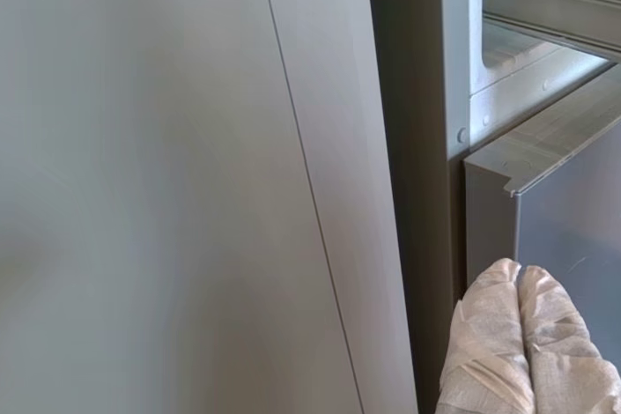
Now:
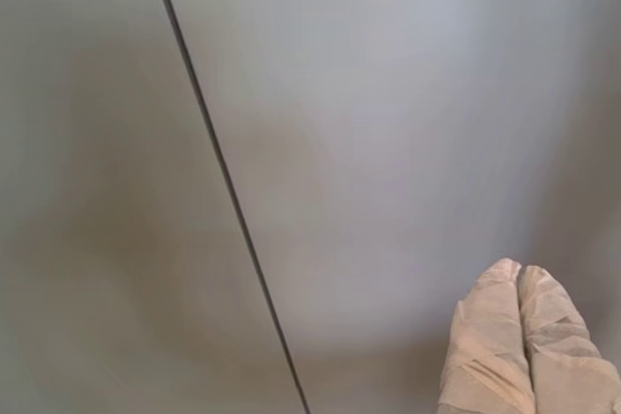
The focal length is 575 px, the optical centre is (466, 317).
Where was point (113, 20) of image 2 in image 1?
out of view
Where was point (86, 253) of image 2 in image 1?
out of view
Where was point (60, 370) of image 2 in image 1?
out of view
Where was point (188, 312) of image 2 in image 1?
out of view
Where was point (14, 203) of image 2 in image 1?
out of view
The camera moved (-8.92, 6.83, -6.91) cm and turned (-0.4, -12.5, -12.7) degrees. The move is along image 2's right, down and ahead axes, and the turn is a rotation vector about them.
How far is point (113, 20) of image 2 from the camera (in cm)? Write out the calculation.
Match in image 1: out of view, so can't triangulate
Depth by eye ≈ 32.9 cm
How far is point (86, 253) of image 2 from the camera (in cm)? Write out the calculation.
Match in image 1: out of view, so can't triangulate
Depth by eye ≈ 42.4 cm
